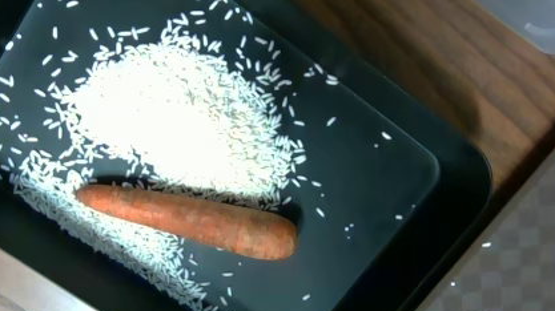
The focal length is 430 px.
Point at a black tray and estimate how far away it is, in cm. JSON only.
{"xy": [426, 172], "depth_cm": 25.8}
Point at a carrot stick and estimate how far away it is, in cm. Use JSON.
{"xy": [249, 231], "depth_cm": 24.1}
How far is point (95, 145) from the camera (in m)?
0.25
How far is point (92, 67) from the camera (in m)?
0.24
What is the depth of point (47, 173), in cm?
25.5
